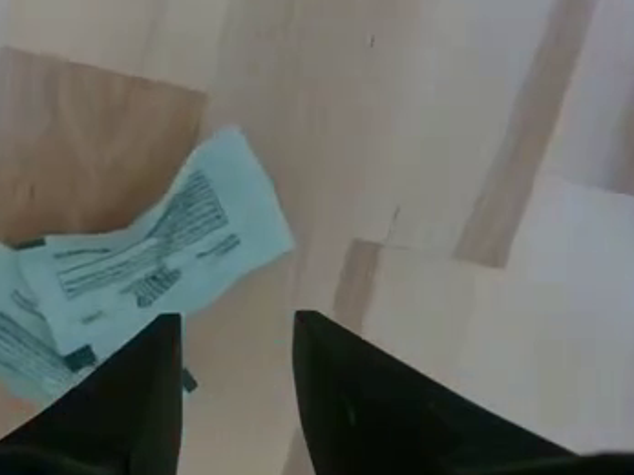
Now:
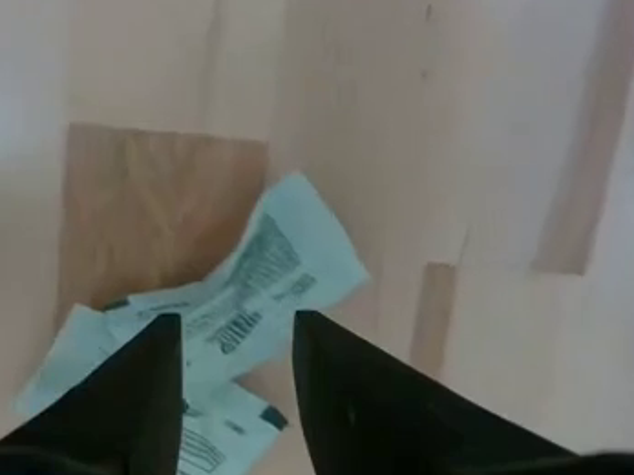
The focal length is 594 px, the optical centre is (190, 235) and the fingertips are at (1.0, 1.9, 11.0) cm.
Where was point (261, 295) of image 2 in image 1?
[184, 251]
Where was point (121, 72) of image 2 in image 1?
out of view
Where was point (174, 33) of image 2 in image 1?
out of view
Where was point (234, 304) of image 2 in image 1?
[155, 257]
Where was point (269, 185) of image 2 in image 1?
[203, 138]
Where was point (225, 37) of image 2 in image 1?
out of view
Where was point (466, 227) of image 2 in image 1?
[395, 208]
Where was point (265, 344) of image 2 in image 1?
[183, 302]
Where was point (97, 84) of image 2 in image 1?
[37, 10]
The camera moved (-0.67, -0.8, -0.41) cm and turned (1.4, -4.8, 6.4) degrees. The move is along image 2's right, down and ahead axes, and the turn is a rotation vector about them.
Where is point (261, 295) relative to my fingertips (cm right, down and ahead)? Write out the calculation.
In image 1: (184, 251)
Lens distortion: small
Corrected for the turn = (184, 251) rotated by (-1.4, 4.8, -6.4) degrees = (236, 263)
Shift in y = 263 − 295 = -32 px
Pixels from centre = 263 − 235 = 28 px
Depth = (focal length × move down − pixels from centre × move ahead) / shift = (594 × (-0.8) − 28 × (-0.41)) / (-32) = (-475.2 − (-11.48)) / (-32) = -463.72 / (-32) = 14.5 cm
Right of the camera = (x − centre x) × depth / focal length = (261 − 190) × 14.5 / 594 = 1.7 cm
Down from the camera = (y − centre y) × depth / focal length = (295 − 235) × 14.5 / 594 = 1.5 cm
Offset = (right, down, depth) − fingertips = (1.7, 1.5, 14.5) − (1.0, 1.9, 11.0) = (0.7, -0.4, 3.5) cm
If I closed now, would that point be between the fingertips? no
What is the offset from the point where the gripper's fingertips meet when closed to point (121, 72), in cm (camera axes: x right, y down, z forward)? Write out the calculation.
In image 1: out of view, so can't triangulate
Depth ≈ 13.6 cm
Right of the camera = (x − centre x) × depth / focal length = (121 − 190) × 13.6 / 594 = -1.6 cm
Down from the camera = (y − centre y) × depth / focal length = (72 − 235) × 13.6 / 594 = -3.7 cm
Offset = (right, down, depth) − fingertips = (-1.6, -3.7, 13.6) − (1.0, 1.9, 11.0) = (-2.6, -5.6, 2.6) cm
If I closed now, would that point be between the fingertips? no
